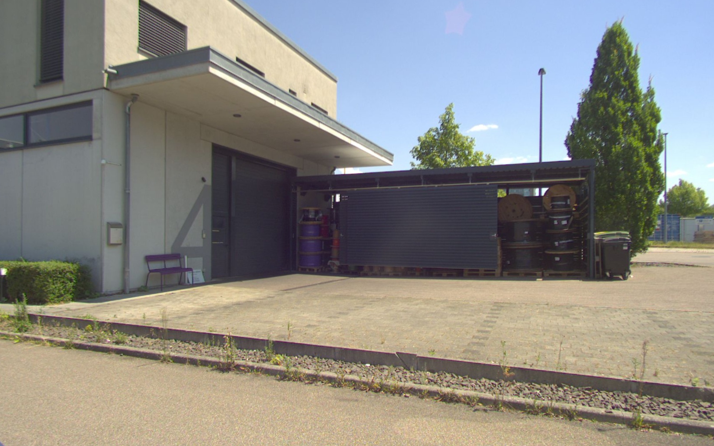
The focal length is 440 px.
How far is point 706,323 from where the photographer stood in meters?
6.63

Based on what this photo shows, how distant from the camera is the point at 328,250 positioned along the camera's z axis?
732 inches

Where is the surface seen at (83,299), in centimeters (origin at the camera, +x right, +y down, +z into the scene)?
(-606, 165, 947)

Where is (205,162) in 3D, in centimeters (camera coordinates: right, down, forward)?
(-455, -178, 1309)

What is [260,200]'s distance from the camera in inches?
646

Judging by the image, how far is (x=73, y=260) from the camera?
1002cm

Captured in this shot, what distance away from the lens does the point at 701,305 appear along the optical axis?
8.22 meters

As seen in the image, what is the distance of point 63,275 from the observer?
9.04m

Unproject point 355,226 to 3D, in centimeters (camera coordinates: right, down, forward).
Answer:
(-9, 14, 1619)

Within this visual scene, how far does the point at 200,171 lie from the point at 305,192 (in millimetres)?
4989

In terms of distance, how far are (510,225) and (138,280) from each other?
11325mm

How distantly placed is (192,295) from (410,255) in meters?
7.73

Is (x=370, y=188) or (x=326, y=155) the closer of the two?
(x=326, y=155)

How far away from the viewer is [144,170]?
36.2ft

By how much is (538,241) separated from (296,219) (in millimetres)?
9128

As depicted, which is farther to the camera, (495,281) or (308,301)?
(495,281)

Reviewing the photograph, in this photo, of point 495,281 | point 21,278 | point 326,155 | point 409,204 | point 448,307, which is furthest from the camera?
point 326,155

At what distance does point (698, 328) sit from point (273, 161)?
13431 mm

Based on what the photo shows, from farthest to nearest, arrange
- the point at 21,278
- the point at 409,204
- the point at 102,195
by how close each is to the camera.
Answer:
1. the point at 409,204
2. the point at 102,195
3. the point at 21,278

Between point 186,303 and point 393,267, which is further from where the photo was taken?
point 393,267

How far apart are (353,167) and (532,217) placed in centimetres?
812

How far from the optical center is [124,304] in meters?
8.98

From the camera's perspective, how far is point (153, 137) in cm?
1130
